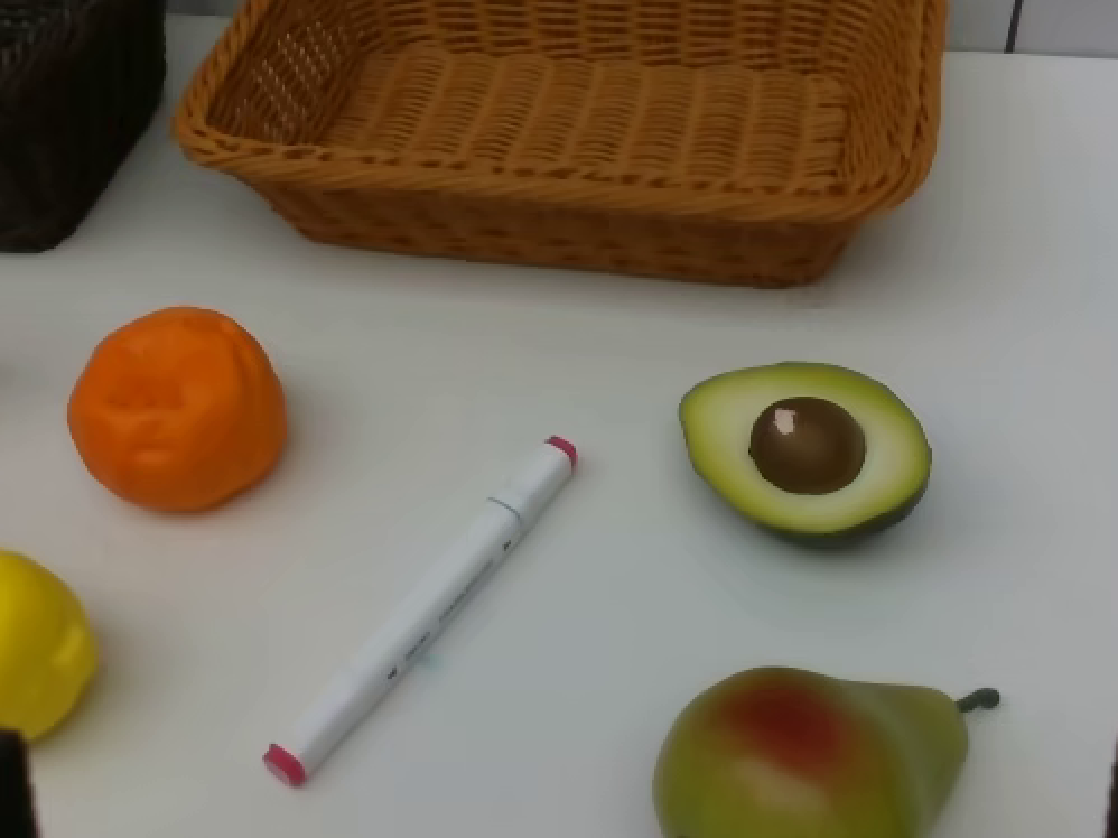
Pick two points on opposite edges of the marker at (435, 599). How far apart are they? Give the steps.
True size ≈ 14.9 cm
Edges: (281, 777), (570, 446)
Apparent size = √((570 − 281)² + (777 − 446)²) = 439 px
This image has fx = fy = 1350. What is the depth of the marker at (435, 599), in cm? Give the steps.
Depth = focal length × true size / apparent size = 1350 × 14.9 / 439 = 45.8 cm
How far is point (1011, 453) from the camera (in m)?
0.473
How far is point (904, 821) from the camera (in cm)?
33.2
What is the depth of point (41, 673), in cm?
39.9
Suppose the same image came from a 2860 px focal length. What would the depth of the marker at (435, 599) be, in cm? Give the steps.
Depth = focal length × true size / apparent size = 2860 × 14.9 / 439 = 97.1 cm
